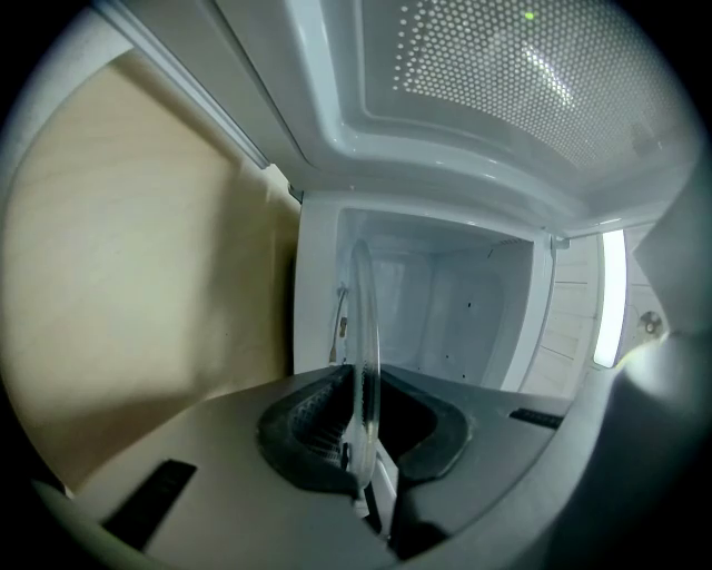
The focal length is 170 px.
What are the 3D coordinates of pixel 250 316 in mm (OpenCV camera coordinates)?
(-77, 23, 111)

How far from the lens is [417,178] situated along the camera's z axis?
3.20 inches

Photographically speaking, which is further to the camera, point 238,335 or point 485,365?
point 485,365

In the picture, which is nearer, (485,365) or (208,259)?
(208,259)

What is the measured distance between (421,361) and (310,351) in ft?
1.096

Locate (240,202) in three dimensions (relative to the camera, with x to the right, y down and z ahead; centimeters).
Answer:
(-7.2, -5.3, 8.8)

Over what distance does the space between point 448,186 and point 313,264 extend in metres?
0.105

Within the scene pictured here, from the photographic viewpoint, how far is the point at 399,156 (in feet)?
0.220

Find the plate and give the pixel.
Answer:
(365,334)

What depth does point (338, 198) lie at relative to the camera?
0.375 feet

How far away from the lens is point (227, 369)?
0.088m

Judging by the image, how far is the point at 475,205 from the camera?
97mm

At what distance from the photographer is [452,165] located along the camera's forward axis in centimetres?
6.6

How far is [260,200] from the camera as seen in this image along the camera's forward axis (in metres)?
0.106

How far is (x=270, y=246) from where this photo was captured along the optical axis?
128 mm

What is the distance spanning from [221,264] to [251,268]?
0.088 ft

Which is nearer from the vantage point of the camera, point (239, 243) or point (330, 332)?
point (239, 243)

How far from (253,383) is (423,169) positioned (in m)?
0.186
